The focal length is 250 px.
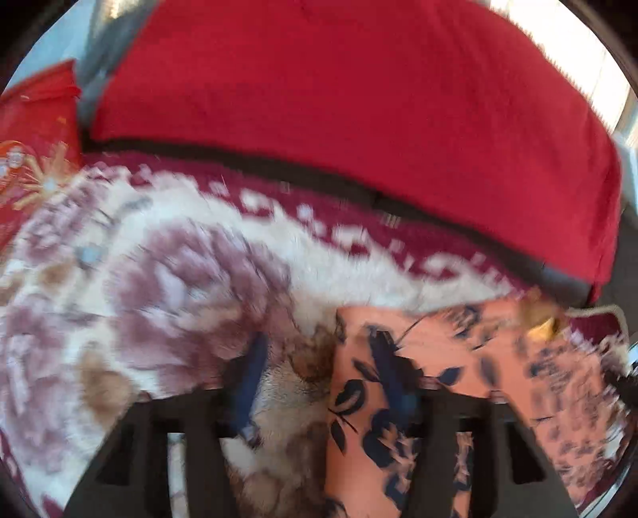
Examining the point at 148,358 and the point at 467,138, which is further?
the point at 467,138

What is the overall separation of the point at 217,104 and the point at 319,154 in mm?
172

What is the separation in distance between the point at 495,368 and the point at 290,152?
329 mm

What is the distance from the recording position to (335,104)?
27.8cm

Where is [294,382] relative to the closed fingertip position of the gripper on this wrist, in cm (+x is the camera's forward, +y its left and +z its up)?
(1.3, 1.4, -3.5)

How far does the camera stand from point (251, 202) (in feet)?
0.754

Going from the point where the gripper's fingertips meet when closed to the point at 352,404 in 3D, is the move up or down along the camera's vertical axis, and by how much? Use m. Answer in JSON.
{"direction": "down", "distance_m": 0.037}

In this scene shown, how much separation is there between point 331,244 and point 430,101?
278mm

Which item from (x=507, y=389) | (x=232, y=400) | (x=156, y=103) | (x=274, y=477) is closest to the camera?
(x=232, y=400)

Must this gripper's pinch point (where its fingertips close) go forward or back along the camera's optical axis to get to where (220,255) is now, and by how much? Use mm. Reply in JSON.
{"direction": "forward", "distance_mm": 46}

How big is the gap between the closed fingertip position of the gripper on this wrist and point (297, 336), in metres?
0.037

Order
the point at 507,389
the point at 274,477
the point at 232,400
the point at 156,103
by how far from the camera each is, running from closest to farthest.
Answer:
the point at 232,400 < the point at 274,477 < the point at 507,389 < the point at 156,103

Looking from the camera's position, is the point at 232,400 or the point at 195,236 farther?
the point at 195,236

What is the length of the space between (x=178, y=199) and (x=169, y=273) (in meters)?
0.087

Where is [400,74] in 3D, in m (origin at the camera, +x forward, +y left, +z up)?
(0.260, -0.124, 0.293)

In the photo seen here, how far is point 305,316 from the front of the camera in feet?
0.576

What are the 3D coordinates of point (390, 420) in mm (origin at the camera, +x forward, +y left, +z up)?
(113, -40, -81)

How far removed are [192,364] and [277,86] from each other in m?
0.345

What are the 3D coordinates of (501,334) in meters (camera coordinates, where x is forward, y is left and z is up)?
(0.157, -0.153, -0.052)

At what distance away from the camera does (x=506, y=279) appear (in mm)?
257

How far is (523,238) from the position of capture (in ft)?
1.073

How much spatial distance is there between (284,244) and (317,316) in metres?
0.070

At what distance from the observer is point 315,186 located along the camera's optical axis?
0.313 meters

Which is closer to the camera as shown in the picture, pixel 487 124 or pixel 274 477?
pixel 274 477

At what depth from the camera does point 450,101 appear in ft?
0.880

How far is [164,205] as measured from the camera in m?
0.184

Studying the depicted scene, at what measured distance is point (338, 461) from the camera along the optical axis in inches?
3.98
